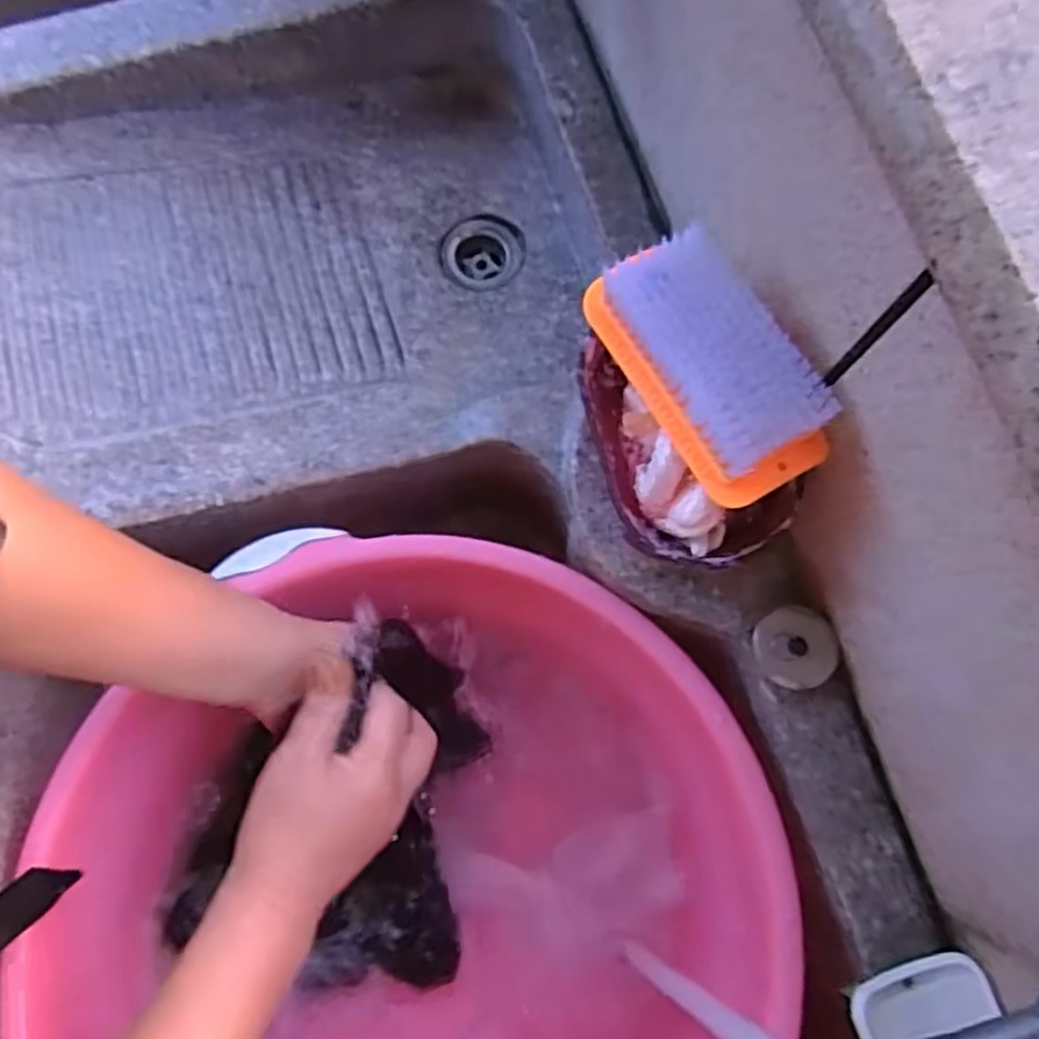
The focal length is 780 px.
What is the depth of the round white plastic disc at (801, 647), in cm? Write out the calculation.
Edge pixels: (752, 649), (840, 649)
Real size across the line of sight: about 5.0 cm
Apparent size = 840 - 752 = 88 px
Distance from the camera = focal length * real size / apparent size = 780 * 5.0 / 88 = 44.3 cm
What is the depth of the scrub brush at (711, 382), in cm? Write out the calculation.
Edge pixels: (636, 253), (795, 479)
Real size across the line of sight: about 13.1 cm
Apparent size = sqrt((795 - 636)^2 + (479 - 253)^2) = 276 px
Distance from the camera = focal length * real size / apparent size = 780 * 13.1 / 276 = 37.0 cm
